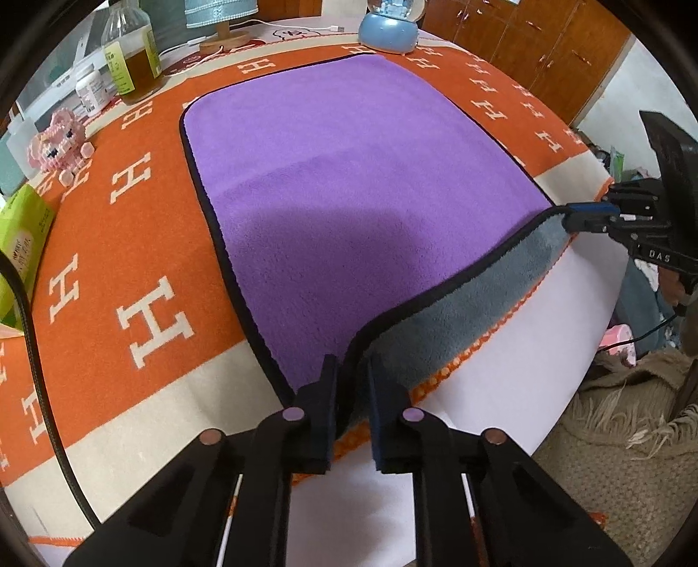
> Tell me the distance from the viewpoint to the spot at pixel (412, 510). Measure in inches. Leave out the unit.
4.4
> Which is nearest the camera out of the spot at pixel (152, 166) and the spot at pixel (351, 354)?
spot at pixel (351, 354)
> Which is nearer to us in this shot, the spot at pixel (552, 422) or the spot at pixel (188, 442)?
spot at pixel (188, 442)
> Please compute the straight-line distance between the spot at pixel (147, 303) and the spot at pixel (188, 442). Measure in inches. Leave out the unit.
3.4
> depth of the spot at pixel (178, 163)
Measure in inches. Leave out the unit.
6.8
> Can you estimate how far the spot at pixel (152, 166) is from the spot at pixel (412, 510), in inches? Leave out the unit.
12.5
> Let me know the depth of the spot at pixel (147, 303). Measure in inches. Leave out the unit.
5.2
